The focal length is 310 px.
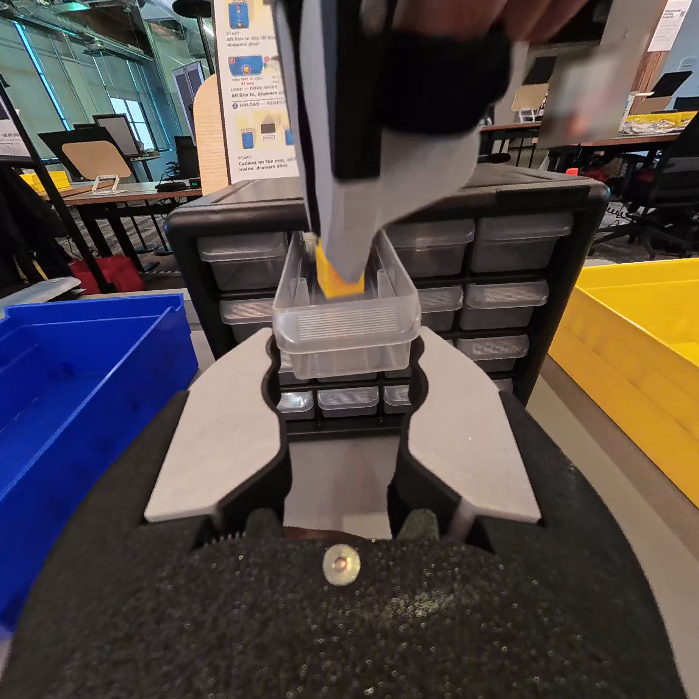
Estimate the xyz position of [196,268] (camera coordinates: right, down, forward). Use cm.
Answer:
(-9.8, -5.2, 19.4)

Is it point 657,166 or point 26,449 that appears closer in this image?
point 26,449

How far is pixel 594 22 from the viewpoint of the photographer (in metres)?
4.527

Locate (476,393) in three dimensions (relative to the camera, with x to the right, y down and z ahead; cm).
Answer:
(3.7, 1.3, 9.0)

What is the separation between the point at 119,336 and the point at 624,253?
10.759 ft

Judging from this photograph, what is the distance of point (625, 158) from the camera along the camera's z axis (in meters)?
2.100

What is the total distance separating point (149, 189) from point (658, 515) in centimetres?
282.1

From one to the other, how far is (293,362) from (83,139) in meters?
2.880

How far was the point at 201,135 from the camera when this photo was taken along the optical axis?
1.249 feet

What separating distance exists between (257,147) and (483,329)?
352mm

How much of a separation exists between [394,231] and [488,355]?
0.126 meters

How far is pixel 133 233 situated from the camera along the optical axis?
359.3 centimetres

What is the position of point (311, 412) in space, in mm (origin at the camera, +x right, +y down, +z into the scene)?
(-36, 61, 293)

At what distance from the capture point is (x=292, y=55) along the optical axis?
10.5cm

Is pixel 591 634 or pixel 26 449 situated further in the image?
pixel 26 449

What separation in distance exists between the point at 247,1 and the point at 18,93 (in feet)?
22.339

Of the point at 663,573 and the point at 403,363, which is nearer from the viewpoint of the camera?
the point at 403,363

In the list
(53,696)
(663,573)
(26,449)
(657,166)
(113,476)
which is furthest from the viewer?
(657,166)

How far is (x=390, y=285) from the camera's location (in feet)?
0.455

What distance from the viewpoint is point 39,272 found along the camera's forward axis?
41.01 inches

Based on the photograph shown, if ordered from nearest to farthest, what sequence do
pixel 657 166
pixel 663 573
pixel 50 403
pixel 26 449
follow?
pixel 663 573
pixel 26 449
pixel 50 403
pixel 657 166

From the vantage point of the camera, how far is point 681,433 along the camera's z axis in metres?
0.234

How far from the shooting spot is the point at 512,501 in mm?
62
